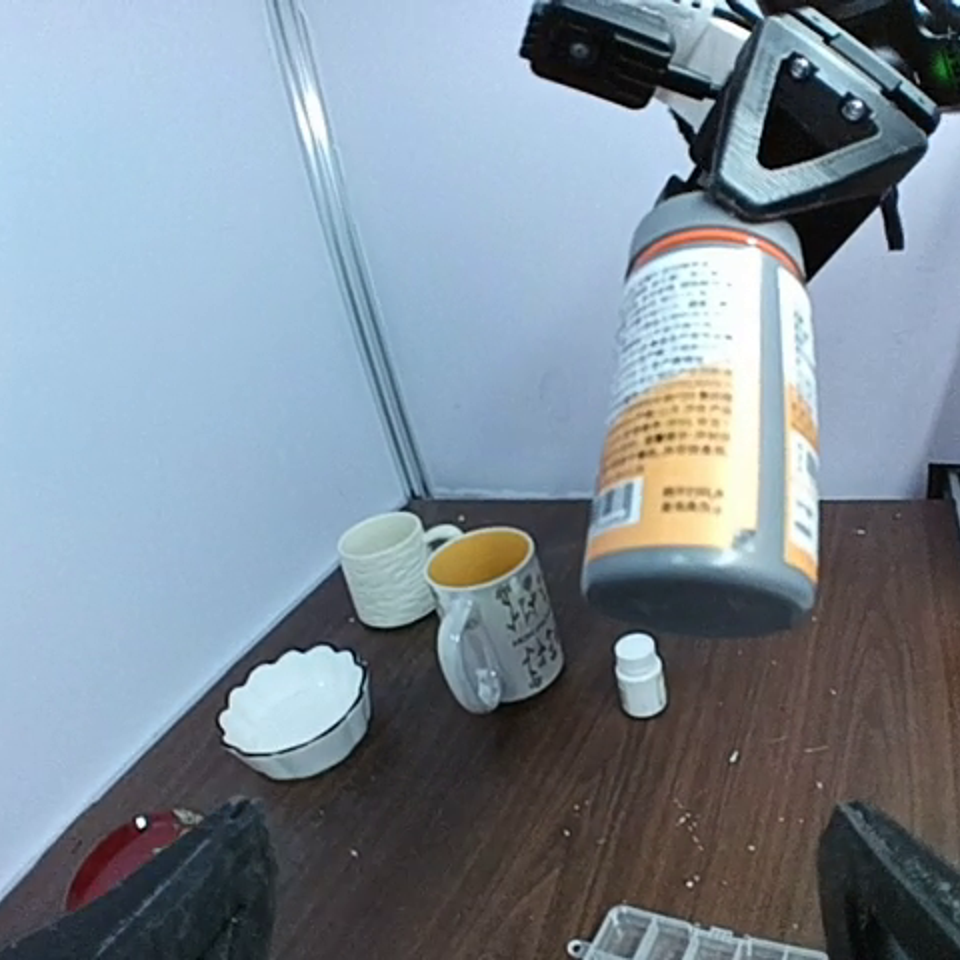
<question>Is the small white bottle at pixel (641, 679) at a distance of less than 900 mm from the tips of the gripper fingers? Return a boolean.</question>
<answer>True</answer>
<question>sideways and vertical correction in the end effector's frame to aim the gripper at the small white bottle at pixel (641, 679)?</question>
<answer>66 mm to the right; 221 mm down</answer>
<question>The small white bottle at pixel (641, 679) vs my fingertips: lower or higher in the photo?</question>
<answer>Higher</answer>
